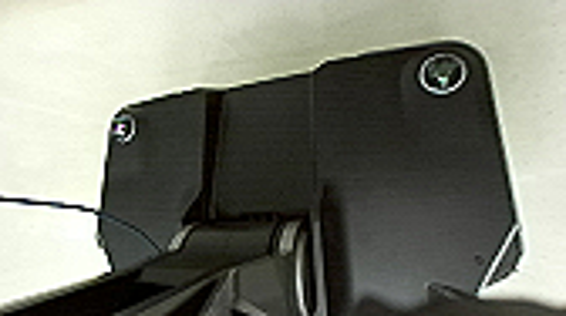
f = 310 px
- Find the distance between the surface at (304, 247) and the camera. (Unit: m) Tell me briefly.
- Maybe 0.350 m.
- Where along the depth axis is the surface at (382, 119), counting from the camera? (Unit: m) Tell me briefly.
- It's about 0.413 m away.
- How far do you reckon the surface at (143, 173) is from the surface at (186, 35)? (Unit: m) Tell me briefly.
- Roughly 0.521 m in a straight line.
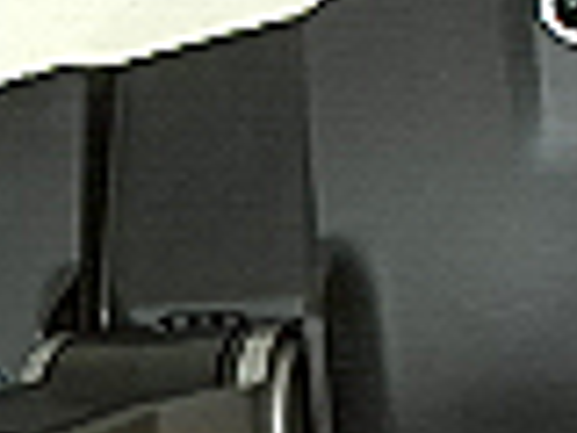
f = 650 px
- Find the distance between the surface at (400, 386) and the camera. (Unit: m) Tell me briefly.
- Maybe 0.415 m.
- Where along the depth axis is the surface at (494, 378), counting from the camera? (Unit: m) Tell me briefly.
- It's about 0.408 m away.
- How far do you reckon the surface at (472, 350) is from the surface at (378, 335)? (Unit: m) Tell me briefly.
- Roughly 0.053 m in a straight line.
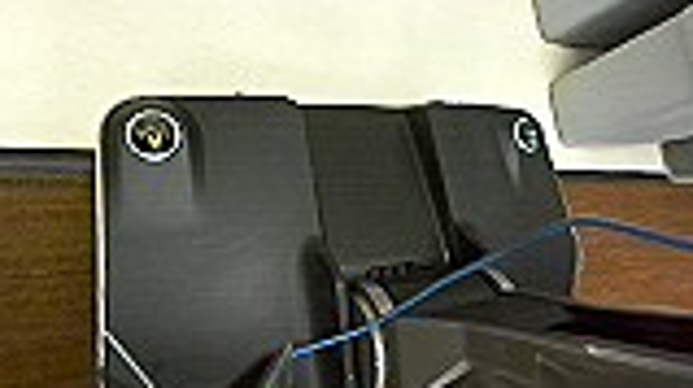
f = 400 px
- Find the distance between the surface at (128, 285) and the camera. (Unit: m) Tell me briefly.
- Maybe 0.392 m.
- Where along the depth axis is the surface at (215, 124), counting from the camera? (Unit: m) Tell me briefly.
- It's about 0.459 m away.
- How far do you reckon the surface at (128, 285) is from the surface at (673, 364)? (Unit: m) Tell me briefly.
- Roughly 0.423 m in a straight line.
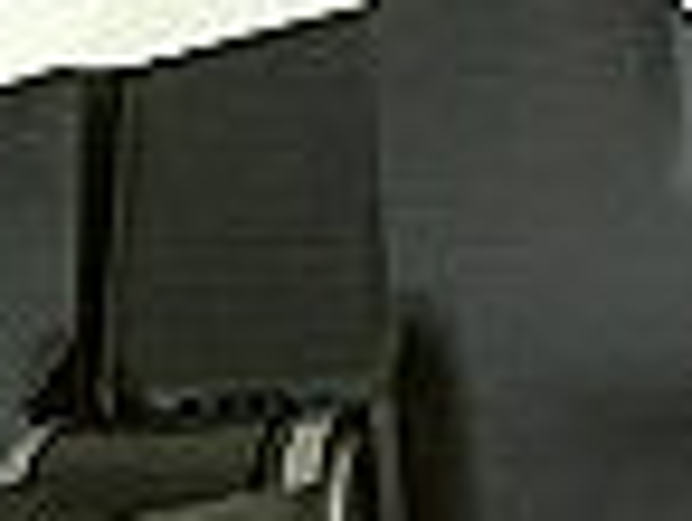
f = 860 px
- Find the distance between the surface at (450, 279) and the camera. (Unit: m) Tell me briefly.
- Maybe 0.434 m.
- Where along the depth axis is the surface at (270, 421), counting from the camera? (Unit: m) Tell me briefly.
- It's about 0.379 m away.
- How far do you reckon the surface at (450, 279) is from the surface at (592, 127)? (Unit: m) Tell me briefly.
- Roughly 0.097 m in a straight line.
